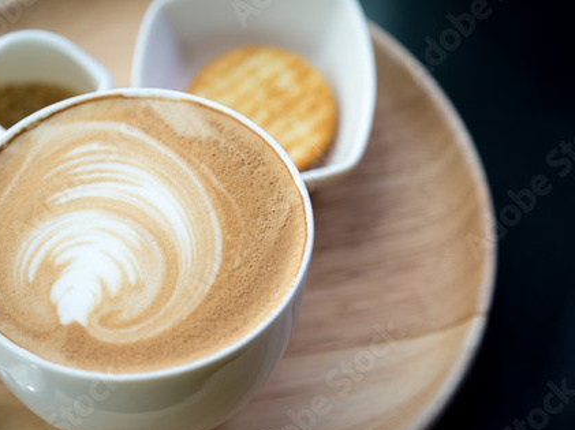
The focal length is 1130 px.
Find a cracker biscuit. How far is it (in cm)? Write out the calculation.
Location: (275, 97)
Edge pixels: (212, 60), (333, 134)
Size in pixels = √((333 − 212)² + (134 − 60)²) = 142 px
True size ≈ 5.0 cm
Distance = focal length × true size ÷ size in pixels = 1130 × 5.0 ÷ 142 = 39.8 cm
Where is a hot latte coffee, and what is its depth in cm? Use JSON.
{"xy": [131, 235], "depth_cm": 28.8}
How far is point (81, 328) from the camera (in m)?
0.28
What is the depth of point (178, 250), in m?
0.29
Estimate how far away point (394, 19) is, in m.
0.50
